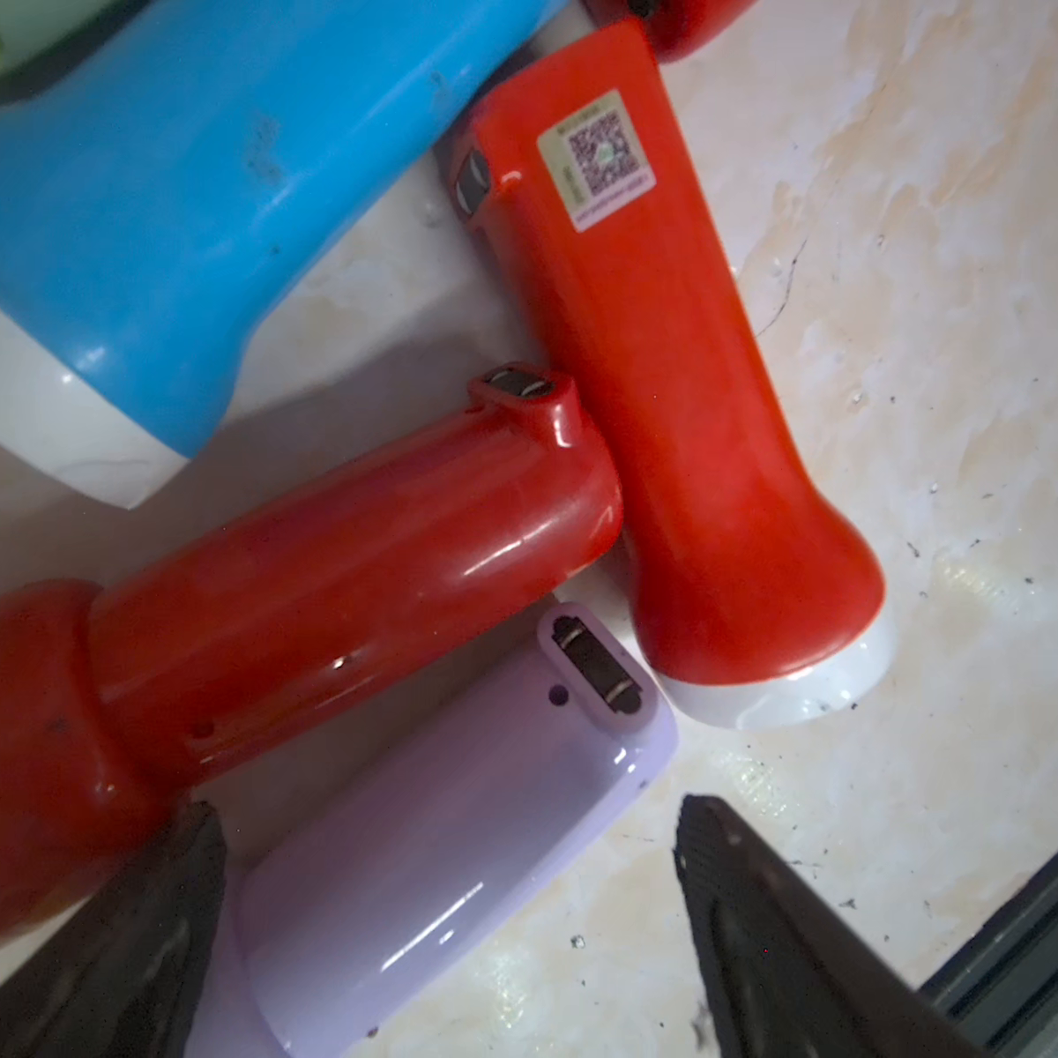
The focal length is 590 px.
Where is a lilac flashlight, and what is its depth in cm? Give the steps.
Position in the image: (414, 878)
Endpoints: (349, 784), (483, 938)
Size in pixels = sqrt((483 - 349)**2 + (938 - 784)**2) = 204 px
Actual size ~ 3.7 cm
Depth = focal length * actual size / size in pixels = 590 * 3.7 / 204 = 10.7 cm
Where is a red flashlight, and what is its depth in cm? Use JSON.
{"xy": [106, 697], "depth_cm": 8.3}
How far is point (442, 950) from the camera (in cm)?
10.5
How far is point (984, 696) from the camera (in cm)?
19.0
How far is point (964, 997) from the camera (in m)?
0.215
